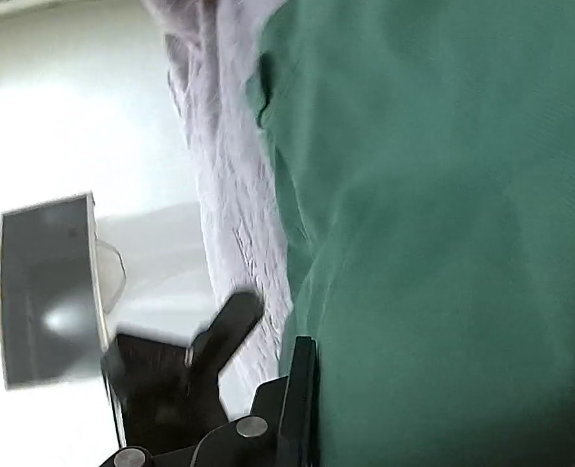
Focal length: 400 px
Need depth of the spot at pixel <40, 446> from the camera. In cm, please. Answer: Roughly 98.2cm.
quick check: the spot at pixel <6, 209> or the spot at pixel <379, 18> closer to cam? Answer: The spot at pixel <379, 18>.
What is the depth value of the spot at pixel <32, 190>, in cm? Answer: Roughly 135.1cm.
